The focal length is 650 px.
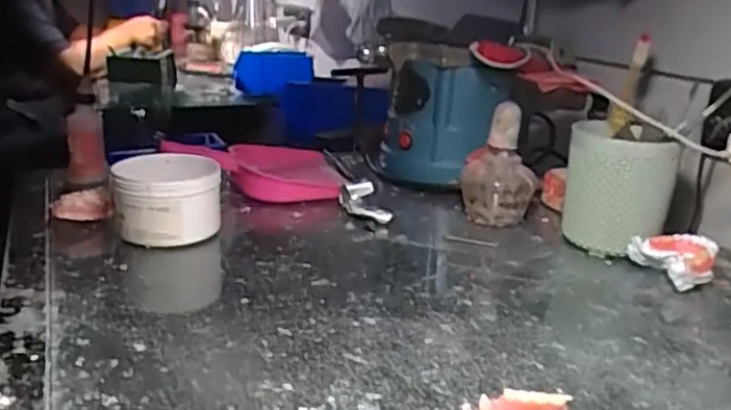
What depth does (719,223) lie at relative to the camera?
65.0 centimetres

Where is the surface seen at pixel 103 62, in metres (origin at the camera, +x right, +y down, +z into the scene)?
(-0.579, -0.314, 1.446)

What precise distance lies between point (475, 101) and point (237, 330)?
0.386 m

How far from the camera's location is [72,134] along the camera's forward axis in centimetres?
72.2

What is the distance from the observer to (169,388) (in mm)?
375

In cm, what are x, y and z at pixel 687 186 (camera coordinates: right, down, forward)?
(30.9, -1.7, 62.6)

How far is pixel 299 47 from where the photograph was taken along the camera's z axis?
1.547 metres

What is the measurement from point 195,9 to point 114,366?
1986 millimetres

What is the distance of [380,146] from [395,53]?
0.483 feet

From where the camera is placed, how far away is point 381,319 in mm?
464

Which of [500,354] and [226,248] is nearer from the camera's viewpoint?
[500,354]

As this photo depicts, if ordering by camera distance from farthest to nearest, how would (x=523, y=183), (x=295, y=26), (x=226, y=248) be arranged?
(x=295, y=26) → (x=523, y=183) → (x=226, y=248)

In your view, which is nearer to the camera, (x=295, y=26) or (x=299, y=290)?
(x=299, y=290)

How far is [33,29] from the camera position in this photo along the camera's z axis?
1530 mm

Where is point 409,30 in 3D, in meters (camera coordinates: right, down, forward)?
(0.049, -0.192, 0.719)

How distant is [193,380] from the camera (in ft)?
1.263

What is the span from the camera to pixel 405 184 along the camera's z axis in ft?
2.523

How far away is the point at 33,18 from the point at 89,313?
1.336 meters

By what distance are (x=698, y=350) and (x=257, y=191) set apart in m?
0.447

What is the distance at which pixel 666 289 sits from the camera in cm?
54.1

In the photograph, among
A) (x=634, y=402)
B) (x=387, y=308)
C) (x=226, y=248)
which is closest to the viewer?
(x=634, y=402)

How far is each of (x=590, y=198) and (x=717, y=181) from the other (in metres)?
0.172

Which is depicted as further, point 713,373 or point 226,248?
point 226,248
